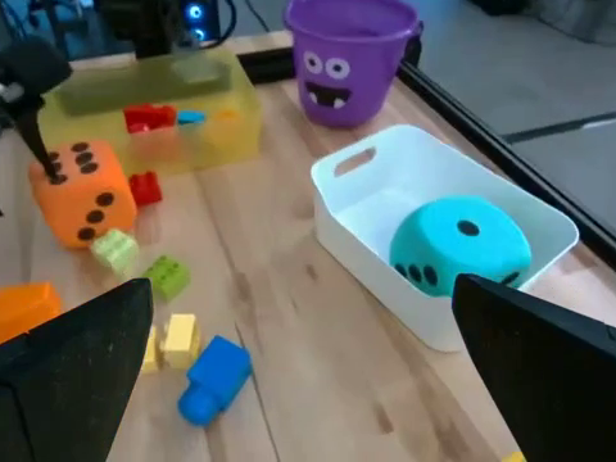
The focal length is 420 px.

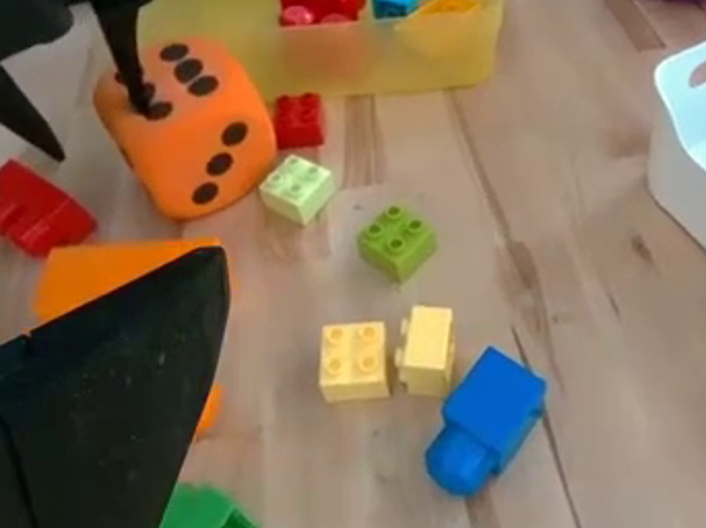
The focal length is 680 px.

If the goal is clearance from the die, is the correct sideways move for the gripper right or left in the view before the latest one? left
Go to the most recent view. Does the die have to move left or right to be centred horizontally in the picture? right
